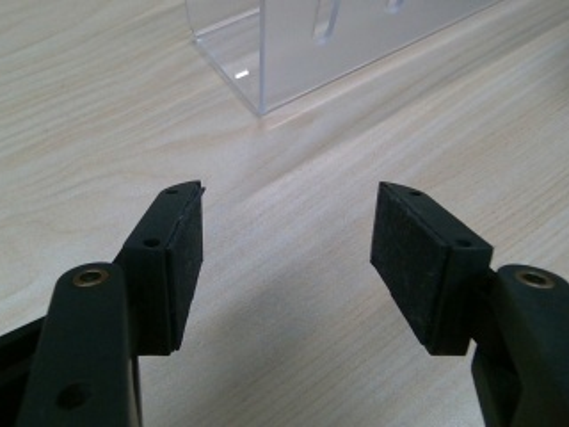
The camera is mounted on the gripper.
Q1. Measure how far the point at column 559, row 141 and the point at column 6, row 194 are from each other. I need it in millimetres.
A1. Roughly 238 mm

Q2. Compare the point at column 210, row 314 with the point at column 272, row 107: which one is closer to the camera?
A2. The point at column 210, row 314

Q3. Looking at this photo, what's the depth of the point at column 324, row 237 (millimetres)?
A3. Roughly 147 mm

